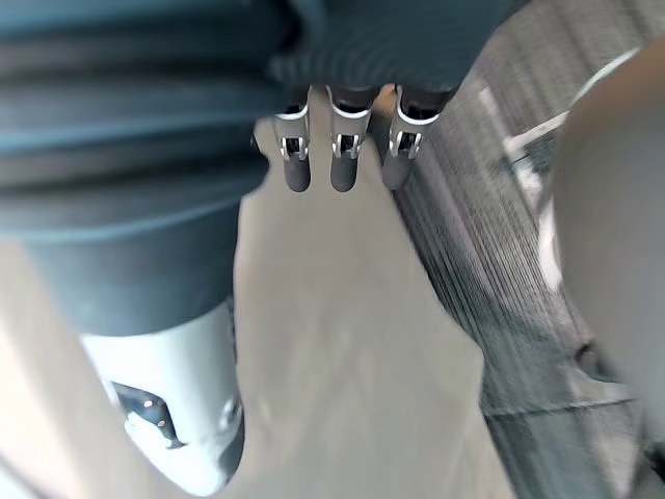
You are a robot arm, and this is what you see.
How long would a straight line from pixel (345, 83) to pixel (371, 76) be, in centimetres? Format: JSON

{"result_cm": 0.6}

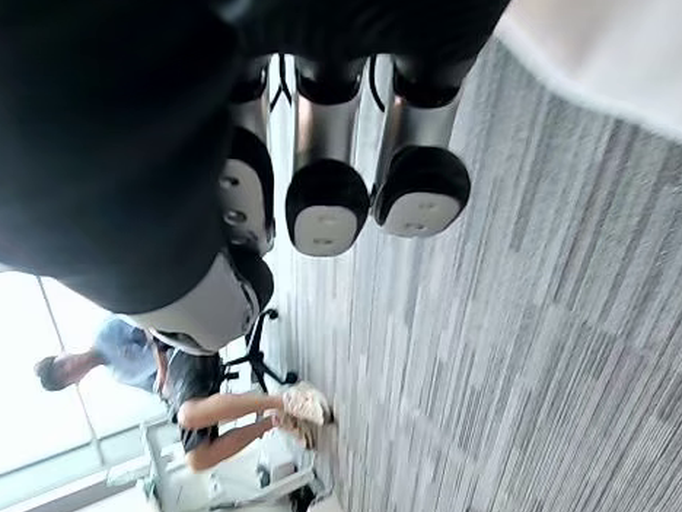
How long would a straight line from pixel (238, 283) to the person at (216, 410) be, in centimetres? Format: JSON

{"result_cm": 158.1}

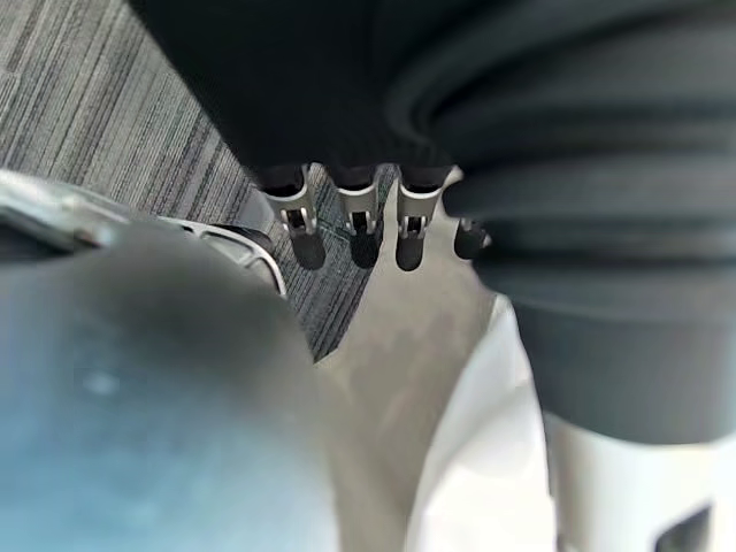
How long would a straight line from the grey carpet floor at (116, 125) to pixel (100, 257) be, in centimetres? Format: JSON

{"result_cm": 58.2}

